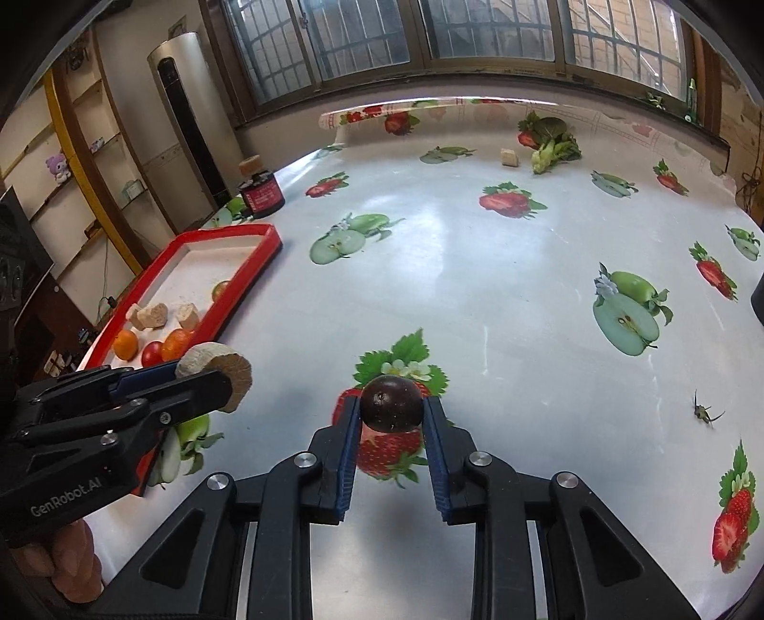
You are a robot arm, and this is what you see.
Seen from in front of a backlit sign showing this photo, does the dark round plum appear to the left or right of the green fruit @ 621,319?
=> Left
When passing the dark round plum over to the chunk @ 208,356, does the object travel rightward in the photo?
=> No
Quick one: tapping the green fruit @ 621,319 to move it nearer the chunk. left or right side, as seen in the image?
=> Right
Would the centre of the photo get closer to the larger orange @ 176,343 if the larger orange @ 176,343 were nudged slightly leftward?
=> No
